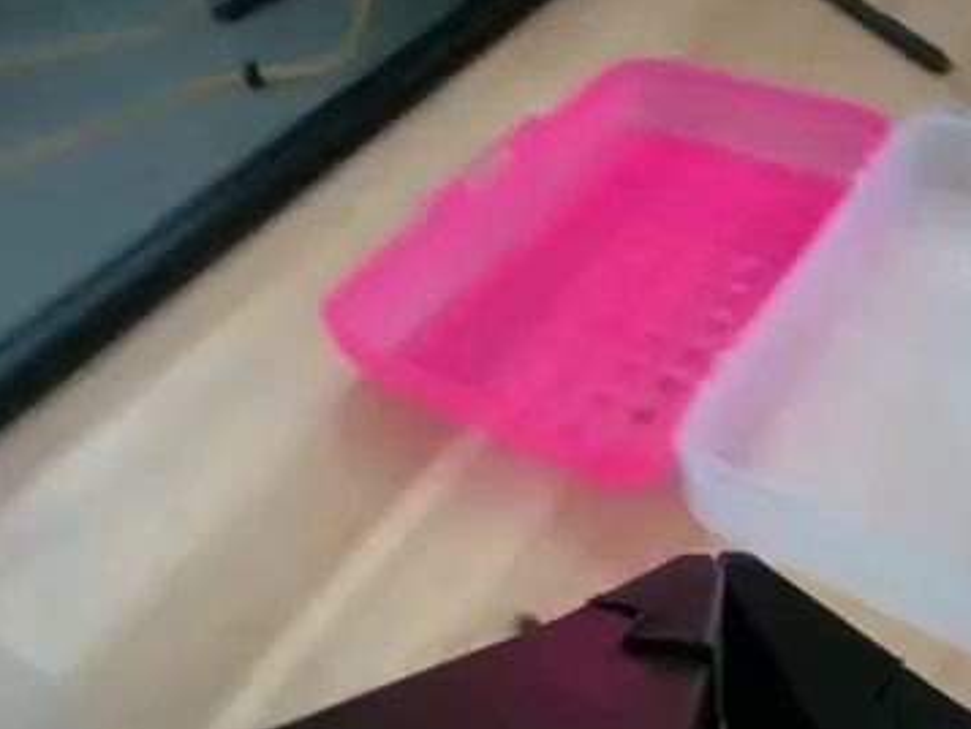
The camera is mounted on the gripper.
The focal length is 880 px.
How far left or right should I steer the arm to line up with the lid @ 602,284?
1.4 cm left
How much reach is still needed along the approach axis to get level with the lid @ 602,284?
24.5 cm
